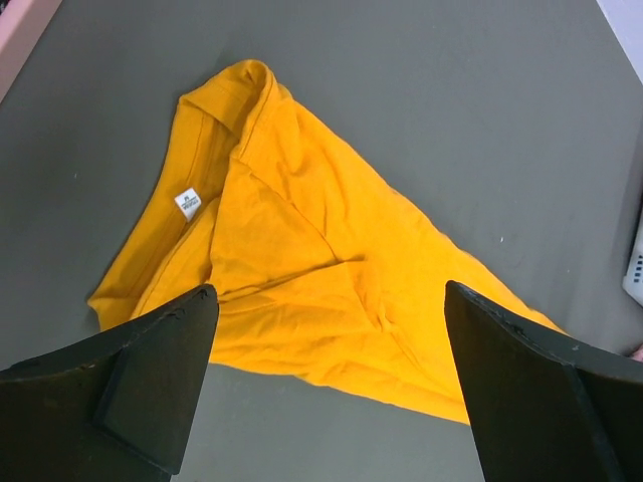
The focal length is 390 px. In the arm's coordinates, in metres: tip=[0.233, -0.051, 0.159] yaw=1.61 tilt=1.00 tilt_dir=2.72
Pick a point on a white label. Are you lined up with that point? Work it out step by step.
White label: at (188, 201)
Where the gripper would land if lowered vertically: (220, 269)
Offset right in the image ≈ -0.018 m
Offset up in the image ≈ 0.044 m
Image right, in the arm's axes = (cos(yaw), sin(yaw)) = (cos(1.61), sin(1.61)) = (-0.039, 0.999)
Image up, in the arm's axes = (-sin(yaw), cos(yaw)) = (-0.999, -0.039)
Move = offset right * image right + offset up * image up = -0.018 * (-0.039, 0.999) + 0.044 * (-0.999, -0.039) = (-0.043, -0.020) m
New position = tip + move = (0.233, -0.051) + (-0.043, -0.020) = (0.190, -0.071) m
Length of the move = sqrt((-0.043)^2 + (-0.020)^2) = 0.047 m
Lined up (within 0.02 m)? 0.047 >= 0.02, so no
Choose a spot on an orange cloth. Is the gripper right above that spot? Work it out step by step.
Orange cloth: at (329, 270)
Where the gripper would land if lowered vertically: (220, 269)
Offset right in the image ≈ 0.084 m
Offset up in the image ≈ -0.005 m
Image right, in the arm's axes = (cos(yaw), sin(yaw)) = (cos(1.61), sin(1.61)) = (-0.039, 0.999)
Image up, in the arm's axes = (-sin(yaw), cos(yaw)) = (-0.999, -0.039)
Move = offset right * image right + offset up * image up = 0.084 * (-0.039, 0.999) + (-0.005) * (-0.999, -0.039) = (0.002, 0.084) m
New position = tip + move = (0.233, -0.051) + (0.002, 0.084) = (0.235, 0.033) m
Length of the move = sqrt(0.002^2 + 0.084^2) = 0.084 m
Lined up (within 0.02 m)? 0.084 >= 0.02, so no
